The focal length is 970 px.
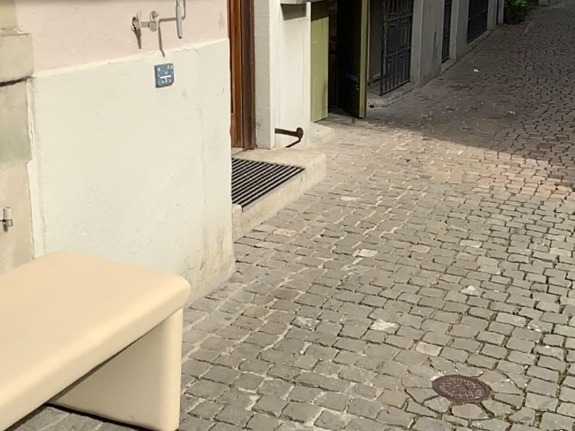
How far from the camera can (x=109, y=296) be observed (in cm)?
250

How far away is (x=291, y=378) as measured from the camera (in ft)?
10.4

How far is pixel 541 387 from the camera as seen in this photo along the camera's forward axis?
3209 millimetres

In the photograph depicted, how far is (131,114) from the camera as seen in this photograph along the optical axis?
128 inches

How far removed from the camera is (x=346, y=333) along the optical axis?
140 inches

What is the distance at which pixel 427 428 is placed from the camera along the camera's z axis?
2897 mm

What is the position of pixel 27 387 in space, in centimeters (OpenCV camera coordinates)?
(-55, 36, 205)

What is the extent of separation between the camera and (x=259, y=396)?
9.98ft

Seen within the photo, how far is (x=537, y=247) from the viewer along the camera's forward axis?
465 centimetres

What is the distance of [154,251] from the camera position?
351 cm
